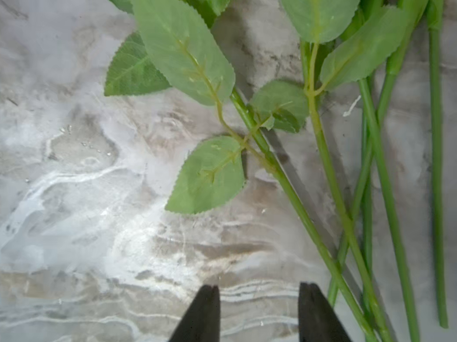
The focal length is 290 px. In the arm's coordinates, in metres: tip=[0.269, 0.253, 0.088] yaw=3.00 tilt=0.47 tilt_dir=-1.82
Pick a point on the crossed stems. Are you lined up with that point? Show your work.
Crossed stems: pixel (346, 231)
Where the gripper would land: (255, 228)
Error right in the picture ≈ 0.051 m
Error up in the picture ≈ -0.001 m
Picture right, in the arm's axes = (cos(yaw), sin(yaw)) = (cos(3.00), sin(3.00)) = (-0.990, 0.141)
Picture up, in the arm's axes = (-sin(yaw), cos(yaw)) = (-0.141, -0.990)
Move = error right × picture right + error up × picture up = 0.051 × (-0.990, 0.141) + (-0.001) × (-0.141, -0.990) = (-0.050, 0.008) m
New position = tip + move = (0.269, 0.253) + (-0.050, 0.008) = (0.219, 0.261) m
Length of the move = √((-0.050)² + 0.008²) = 0.051 m
Lined up (within 0.02 m)? 0.051 ≥ 0.02, so no
